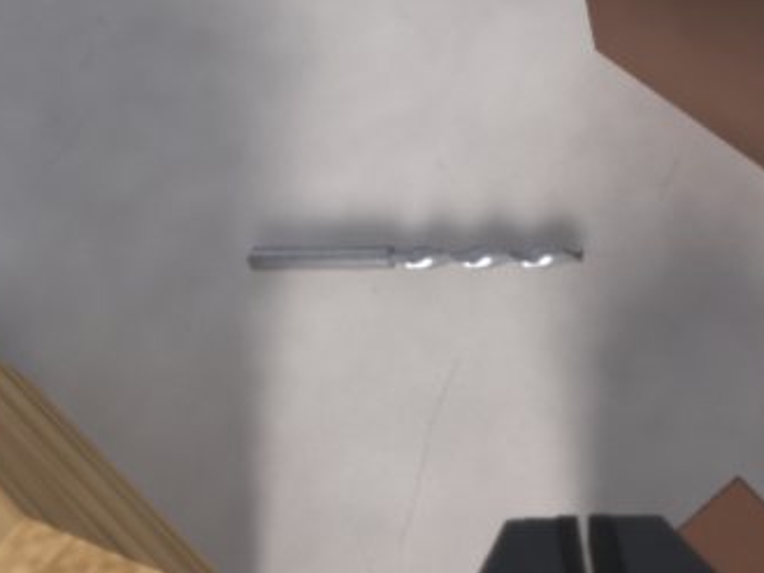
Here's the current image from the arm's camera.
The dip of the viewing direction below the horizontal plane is 58°.
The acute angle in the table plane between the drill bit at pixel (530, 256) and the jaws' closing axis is 7°.
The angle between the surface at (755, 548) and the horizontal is 0°.
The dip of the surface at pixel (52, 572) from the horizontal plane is 90°.
